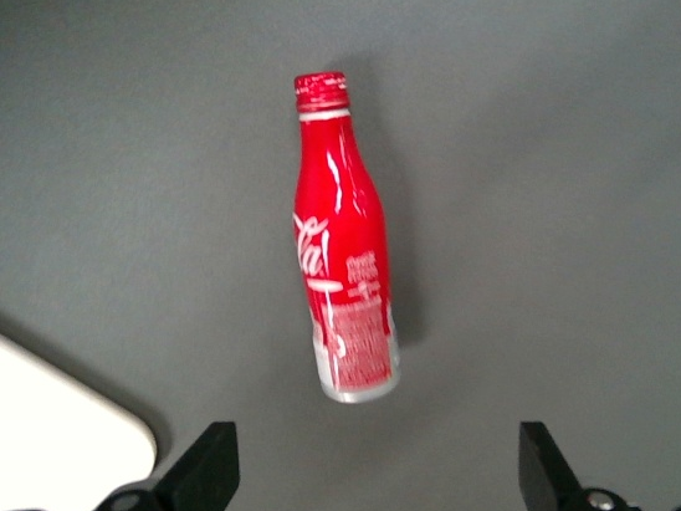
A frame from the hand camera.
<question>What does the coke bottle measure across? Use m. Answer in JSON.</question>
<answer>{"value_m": 0.048}</answer>
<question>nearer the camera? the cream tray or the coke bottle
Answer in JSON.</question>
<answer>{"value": "coke bottle"}</answer>
